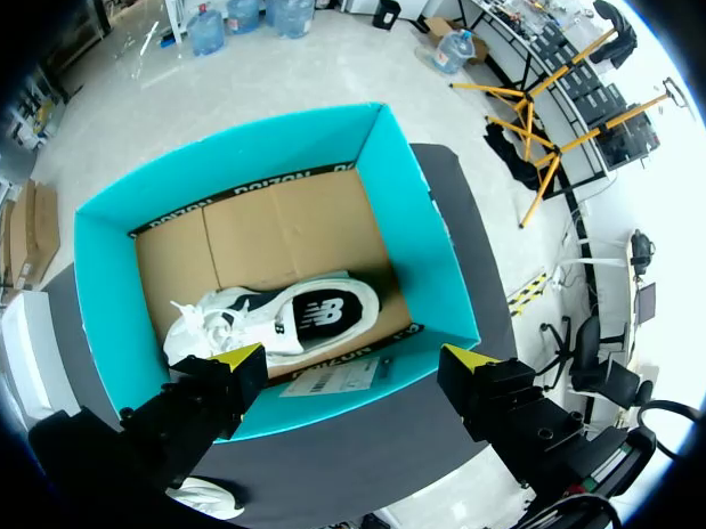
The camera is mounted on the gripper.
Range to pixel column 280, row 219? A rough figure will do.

I'd estimate 34 cm.

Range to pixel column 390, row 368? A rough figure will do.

I'd estimate 24 cm.

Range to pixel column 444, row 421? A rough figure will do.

I'd estimate 37 cm.

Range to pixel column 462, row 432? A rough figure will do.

I'd estimate 37 cm.

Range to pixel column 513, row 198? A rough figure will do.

I'd estimate 151 cm.

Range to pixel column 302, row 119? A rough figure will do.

I'd estimate 22 cm.

